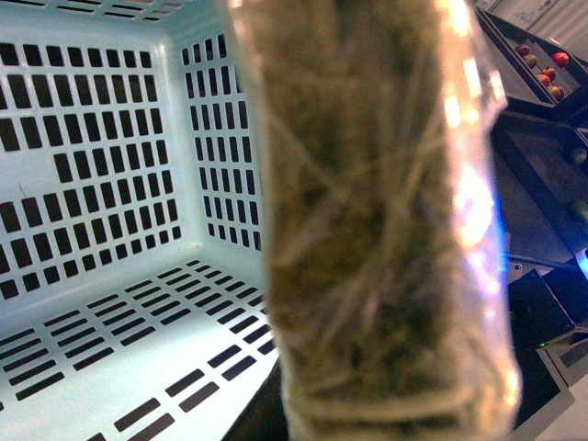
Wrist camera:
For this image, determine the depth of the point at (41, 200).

26.7 cm

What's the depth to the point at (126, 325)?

26.9 cm

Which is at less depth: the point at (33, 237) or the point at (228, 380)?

the point at (228, 380)

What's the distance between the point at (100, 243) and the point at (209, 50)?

18.0 cm

